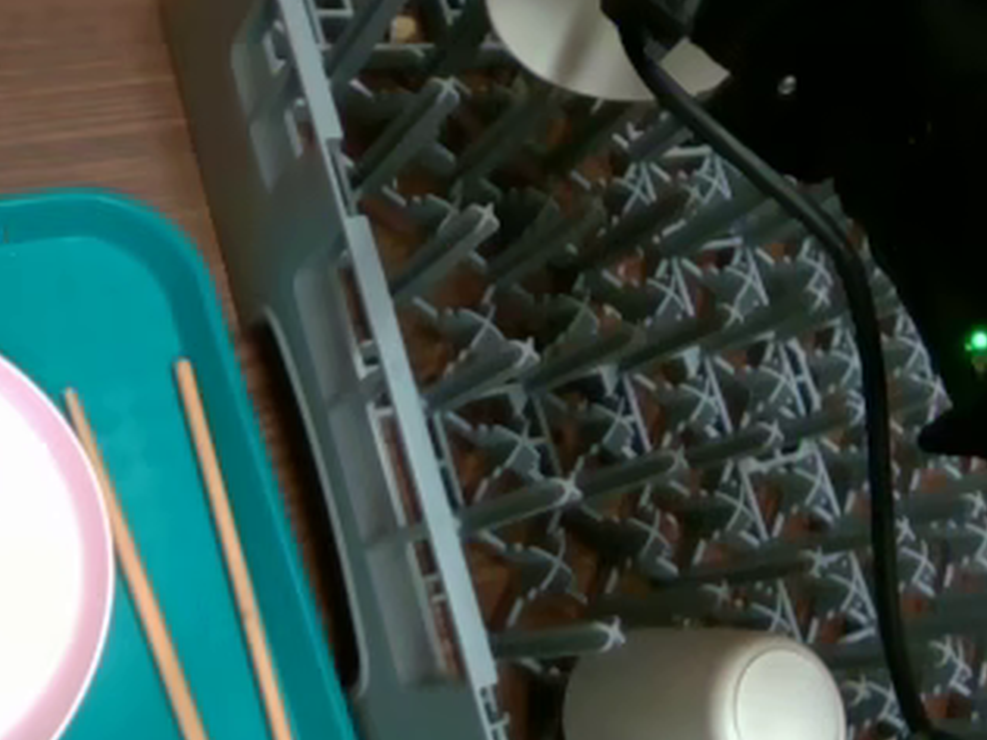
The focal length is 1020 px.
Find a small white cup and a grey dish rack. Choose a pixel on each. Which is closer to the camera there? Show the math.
Small white cup: pixel (704, 700), depth ~ 34.1 cm
Grey dish rack: pixel (545, 301), depth ~ 47.0 cm
Depths: 34.1 < 47.0
Closer to the camera: small white cup
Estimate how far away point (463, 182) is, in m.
0.468
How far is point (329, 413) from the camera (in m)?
0.375
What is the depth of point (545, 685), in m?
0.430
